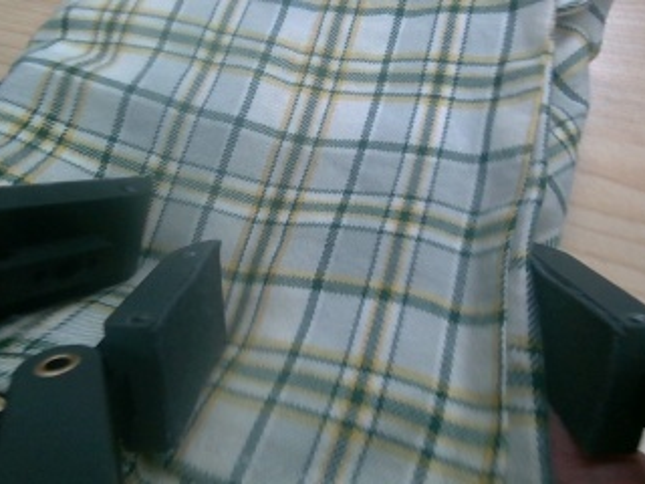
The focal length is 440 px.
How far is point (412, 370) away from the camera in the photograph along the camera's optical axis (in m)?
0.10

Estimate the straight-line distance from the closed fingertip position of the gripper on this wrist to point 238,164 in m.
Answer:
0.04

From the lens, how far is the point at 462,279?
10.2 centimetres

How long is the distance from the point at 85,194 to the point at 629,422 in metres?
0.09

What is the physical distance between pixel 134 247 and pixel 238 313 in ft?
0.09

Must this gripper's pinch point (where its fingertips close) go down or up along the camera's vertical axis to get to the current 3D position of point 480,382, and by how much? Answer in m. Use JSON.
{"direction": "down", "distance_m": 0.023}

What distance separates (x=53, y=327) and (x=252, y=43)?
0.09m

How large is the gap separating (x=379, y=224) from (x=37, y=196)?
0.236 feet

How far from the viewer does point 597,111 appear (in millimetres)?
144

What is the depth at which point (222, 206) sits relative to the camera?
0.12 metres

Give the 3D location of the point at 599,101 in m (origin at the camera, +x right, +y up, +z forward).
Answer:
(0.094, 0.047, 0.146)

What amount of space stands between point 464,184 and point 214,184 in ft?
0.21

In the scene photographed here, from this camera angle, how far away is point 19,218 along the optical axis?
6.6 cm

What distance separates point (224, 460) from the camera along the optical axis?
8.0 cm

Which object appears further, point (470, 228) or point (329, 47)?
point (329, 47)

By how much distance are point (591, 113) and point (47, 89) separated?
0.16 meters

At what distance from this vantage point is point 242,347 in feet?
0.29

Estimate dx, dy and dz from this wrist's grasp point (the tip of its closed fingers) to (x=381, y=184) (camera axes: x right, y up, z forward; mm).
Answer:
(6, 21, 1)

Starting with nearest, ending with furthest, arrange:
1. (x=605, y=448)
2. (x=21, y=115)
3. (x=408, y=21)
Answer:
(x=605, y=448) < (x=21, y=115) < (x=408, y=21)

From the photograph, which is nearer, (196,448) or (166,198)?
(196,448)

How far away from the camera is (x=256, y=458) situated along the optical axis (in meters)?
0.09

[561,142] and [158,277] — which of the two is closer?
[158,277]

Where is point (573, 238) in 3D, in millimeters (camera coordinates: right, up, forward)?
(68, 1, 118)

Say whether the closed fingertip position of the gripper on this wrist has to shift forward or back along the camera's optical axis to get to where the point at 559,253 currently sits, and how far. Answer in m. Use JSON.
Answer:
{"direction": "back", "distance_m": 0.028}

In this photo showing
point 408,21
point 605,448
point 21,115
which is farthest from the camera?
point 408,21

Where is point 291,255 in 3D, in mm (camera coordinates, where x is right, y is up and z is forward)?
(-8, -3, 111)

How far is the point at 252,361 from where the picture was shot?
3.42 inches
